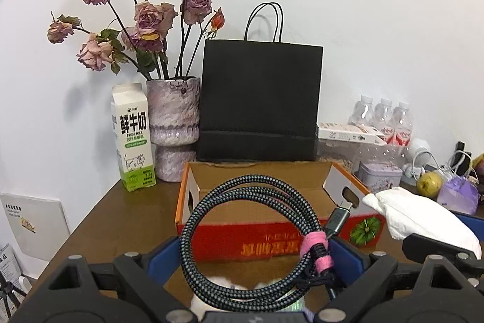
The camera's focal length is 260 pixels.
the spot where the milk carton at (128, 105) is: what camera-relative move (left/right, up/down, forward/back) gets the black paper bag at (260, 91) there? left 27.2 cm; down 3.2 cm; back 4.9 cm
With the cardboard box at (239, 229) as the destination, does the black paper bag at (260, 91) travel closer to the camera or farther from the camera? closer
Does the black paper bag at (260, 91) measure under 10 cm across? no
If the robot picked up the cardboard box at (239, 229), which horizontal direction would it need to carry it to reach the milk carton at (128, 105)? left
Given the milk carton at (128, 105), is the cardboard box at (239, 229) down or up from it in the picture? down
